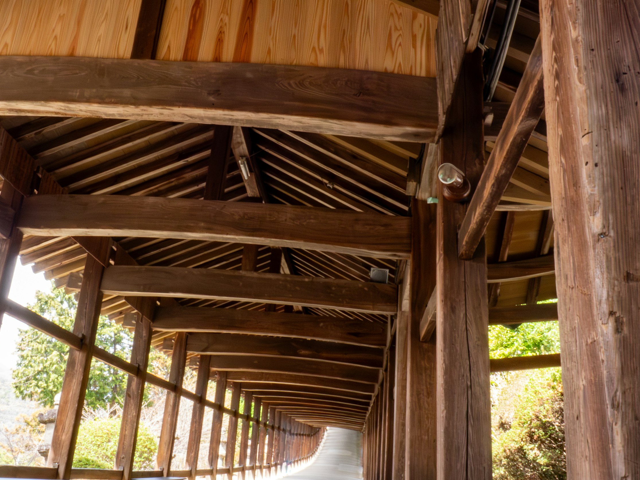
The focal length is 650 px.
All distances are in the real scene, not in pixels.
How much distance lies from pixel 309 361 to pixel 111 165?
662 centimetres

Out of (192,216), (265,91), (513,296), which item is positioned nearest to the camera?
(265,91)

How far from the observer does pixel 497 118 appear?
14.3 feet

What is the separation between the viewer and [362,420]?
2437cm

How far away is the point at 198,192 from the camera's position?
7.71 metres

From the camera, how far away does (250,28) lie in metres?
3.78

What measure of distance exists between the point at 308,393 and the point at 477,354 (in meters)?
15.1

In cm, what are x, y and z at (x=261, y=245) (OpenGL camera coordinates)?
(-57, -5, -628)

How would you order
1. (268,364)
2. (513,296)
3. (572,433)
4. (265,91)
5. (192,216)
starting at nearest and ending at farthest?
(572,433) < (265,91) < (192,216) < (513,296) < (268,364)

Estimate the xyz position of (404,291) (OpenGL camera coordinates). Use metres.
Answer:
(0.76, -0.47, -6.14)

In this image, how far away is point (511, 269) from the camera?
6.39 metres

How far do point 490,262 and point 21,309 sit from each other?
4.41 meters

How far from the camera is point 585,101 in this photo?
3.98 ft

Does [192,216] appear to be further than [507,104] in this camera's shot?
Yes

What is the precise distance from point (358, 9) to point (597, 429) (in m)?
3.19

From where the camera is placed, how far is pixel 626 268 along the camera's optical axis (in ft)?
3.64

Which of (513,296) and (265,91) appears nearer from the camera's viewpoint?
(265,91)

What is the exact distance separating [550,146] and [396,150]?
12.5 ft

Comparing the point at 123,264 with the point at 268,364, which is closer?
the point at 123,264

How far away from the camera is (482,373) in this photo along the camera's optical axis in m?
3.09

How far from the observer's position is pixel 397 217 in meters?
5.37

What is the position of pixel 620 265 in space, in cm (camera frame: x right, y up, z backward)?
(48, -4, -112)

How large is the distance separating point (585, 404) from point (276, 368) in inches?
420
